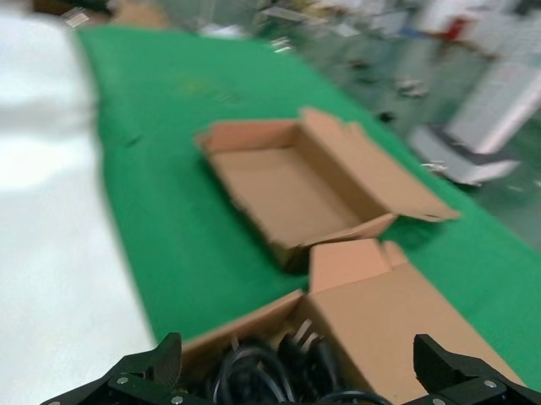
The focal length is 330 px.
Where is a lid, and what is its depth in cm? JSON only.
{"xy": [390, 183], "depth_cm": 58.6}
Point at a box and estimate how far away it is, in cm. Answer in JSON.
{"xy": [368, 299], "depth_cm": 36.9}
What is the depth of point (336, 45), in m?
4.450
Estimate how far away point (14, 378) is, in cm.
25.6
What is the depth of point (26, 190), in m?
0.384
